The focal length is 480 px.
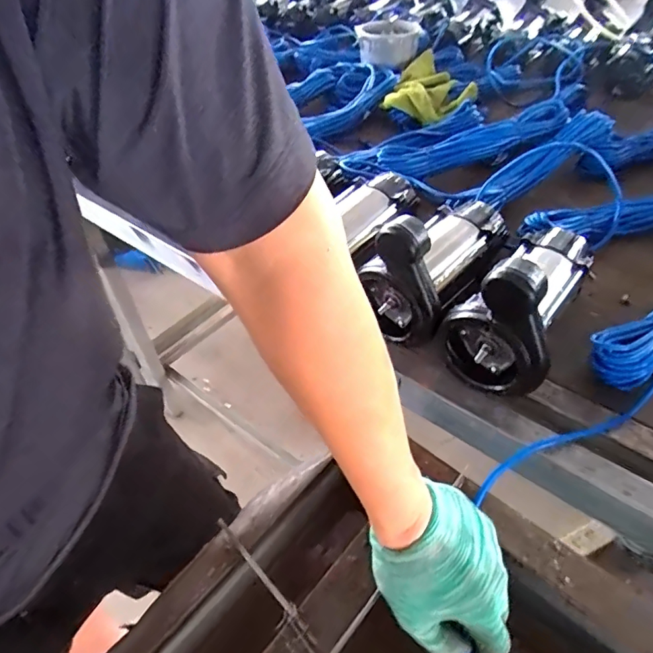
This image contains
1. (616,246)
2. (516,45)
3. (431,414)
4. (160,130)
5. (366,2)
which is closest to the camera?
(160,130)

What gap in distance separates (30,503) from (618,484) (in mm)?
524

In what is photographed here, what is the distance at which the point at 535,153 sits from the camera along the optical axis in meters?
0.749

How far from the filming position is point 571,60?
1115mm

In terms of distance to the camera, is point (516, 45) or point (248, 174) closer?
point (248, 174)

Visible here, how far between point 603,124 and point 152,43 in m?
0.903

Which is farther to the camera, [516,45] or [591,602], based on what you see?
[516,45]

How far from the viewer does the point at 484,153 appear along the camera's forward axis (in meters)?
0.928

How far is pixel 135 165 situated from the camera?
0.707 feet

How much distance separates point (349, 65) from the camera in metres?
1.267

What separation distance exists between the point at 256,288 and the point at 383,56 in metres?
1.137

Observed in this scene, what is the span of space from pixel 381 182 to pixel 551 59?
78.4 cm

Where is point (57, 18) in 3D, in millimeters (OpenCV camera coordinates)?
(-97, -111, 173)

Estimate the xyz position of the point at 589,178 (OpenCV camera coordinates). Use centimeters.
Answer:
(51.1, -28.8, 93.5)

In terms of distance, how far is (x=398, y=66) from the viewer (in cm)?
116.2

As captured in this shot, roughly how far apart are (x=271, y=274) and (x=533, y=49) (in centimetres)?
136.3

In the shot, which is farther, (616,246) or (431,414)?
(616,246)

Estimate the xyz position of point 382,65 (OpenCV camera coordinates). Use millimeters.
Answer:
(137, -639, 1178)

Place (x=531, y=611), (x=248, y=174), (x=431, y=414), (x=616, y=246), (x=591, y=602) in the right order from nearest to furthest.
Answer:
(x=248, y=174) < (x=591, y=602) < (x=531, y=611) < (x=431, y=414) < (x=616, y=246)

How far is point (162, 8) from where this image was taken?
18.7cm

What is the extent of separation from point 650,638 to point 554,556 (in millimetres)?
84

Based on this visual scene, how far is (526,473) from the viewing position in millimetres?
548

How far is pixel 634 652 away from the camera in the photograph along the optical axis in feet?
1.316
